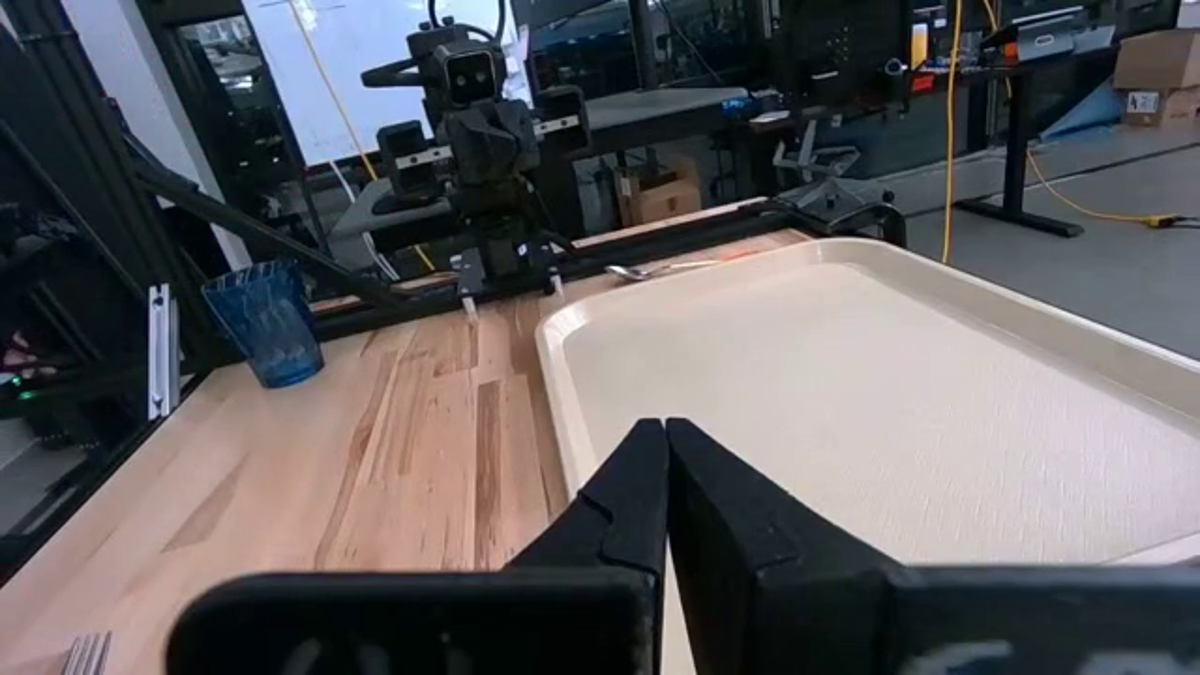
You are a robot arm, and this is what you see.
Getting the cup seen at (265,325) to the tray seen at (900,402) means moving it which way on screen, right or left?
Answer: Right.
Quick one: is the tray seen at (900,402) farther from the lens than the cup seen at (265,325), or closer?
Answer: Closer.
